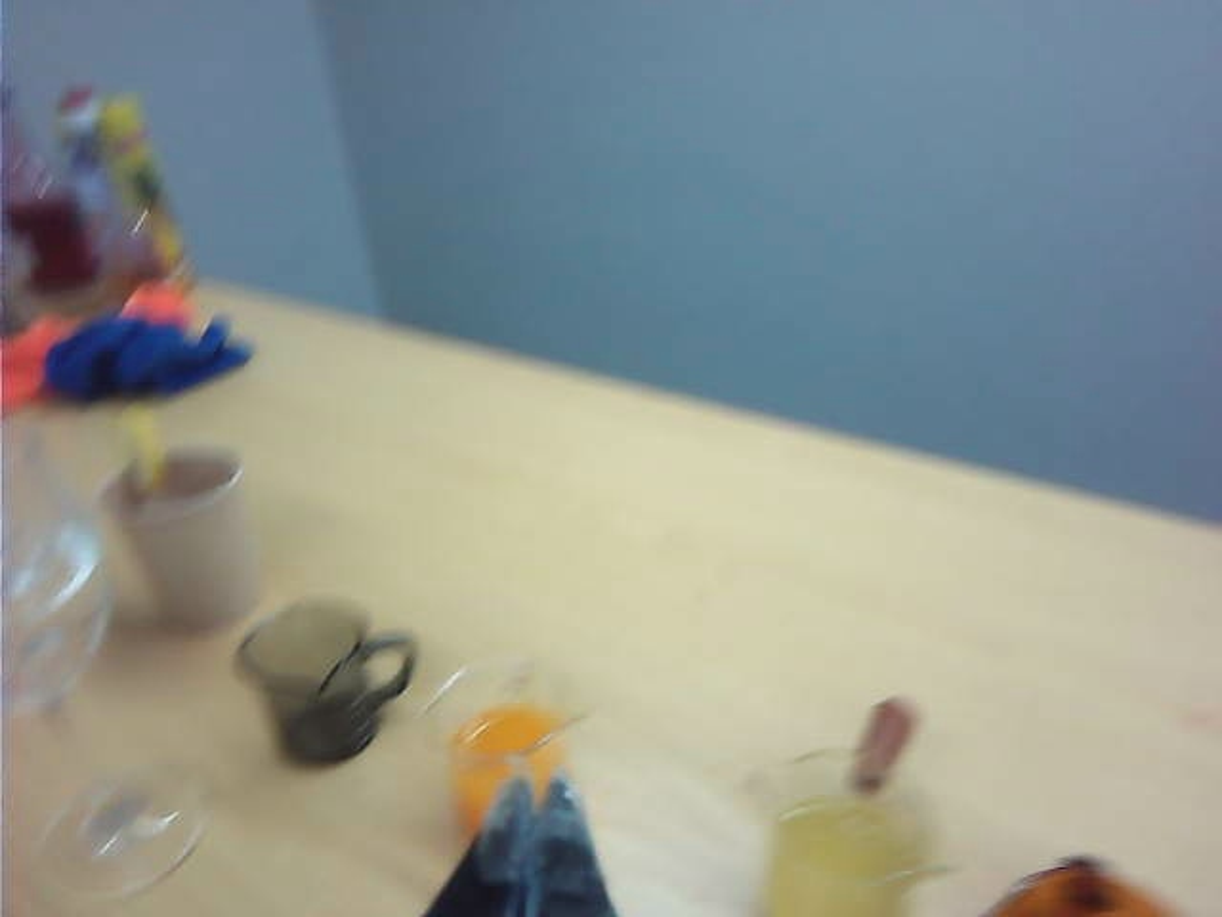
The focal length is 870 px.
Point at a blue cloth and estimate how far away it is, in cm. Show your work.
Pixel: (111, 354)
Opposite edges: (145, 320), (150, 393)
Apparent size = √((150 - 145)² + (393 - 320)²) = 73 px
Real size ≈ 6.7 cm
Depth = focal length × real size / apparent size = 870 × 6.7 / 73 = 79.8 cm
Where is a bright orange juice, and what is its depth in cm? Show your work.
Pixel: (489, 744)
Opposite edges: (453, 785), (556, 730)
Apparent size = √((556 - 453)² + (785 - 730)²) = 117 px
Real size ≈ 4.9 cm
Depth = focal length × real size / apparent size = 870 × 4.9 / 117 = 36.4 cm
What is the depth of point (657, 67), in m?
1.773
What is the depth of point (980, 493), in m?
0.618
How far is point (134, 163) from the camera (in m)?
0.971
